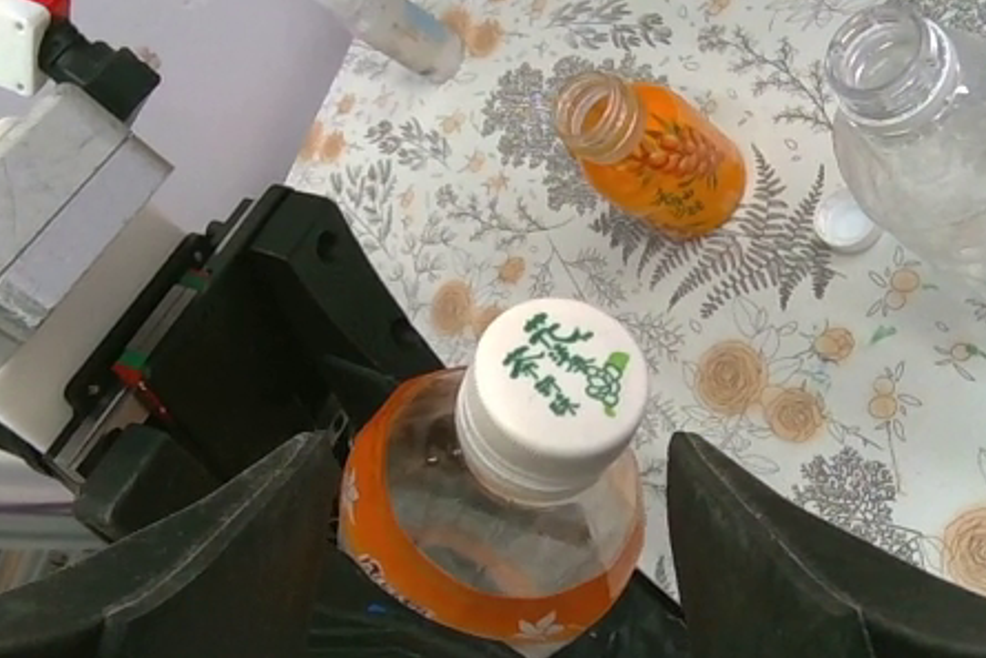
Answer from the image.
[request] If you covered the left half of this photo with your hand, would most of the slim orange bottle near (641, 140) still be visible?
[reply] yes
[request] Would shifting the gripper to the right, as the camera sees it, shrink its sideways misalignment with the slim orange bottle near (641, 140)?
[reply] yes
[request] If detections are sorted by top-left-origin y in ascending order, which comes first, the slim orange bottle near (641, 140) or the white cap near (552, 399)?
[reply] the slim orange bottle
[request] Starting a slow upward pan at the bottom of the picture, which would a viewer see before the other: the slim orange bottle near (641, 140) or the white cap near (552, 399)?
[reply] the white cap
